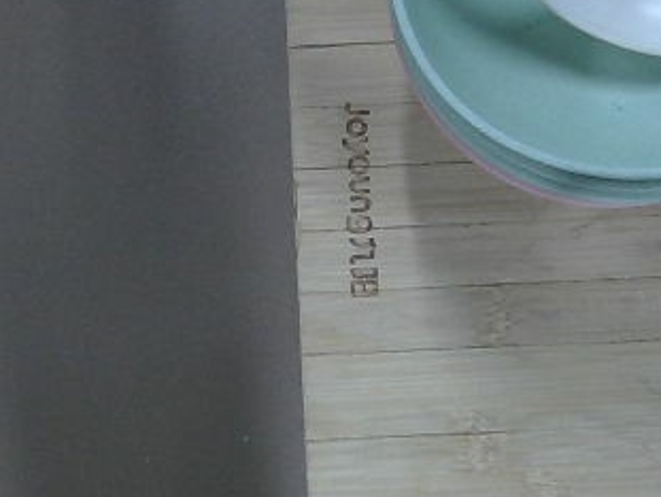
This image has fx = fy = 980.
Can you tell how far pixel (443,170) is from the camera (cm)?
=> approximately 35.6cm
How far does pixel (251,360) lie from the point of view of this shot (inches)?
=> approximately 14.4in
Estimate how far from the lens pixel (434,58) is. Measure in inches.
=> approximately 10.6in
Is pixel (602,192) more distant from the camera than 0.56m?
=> nope
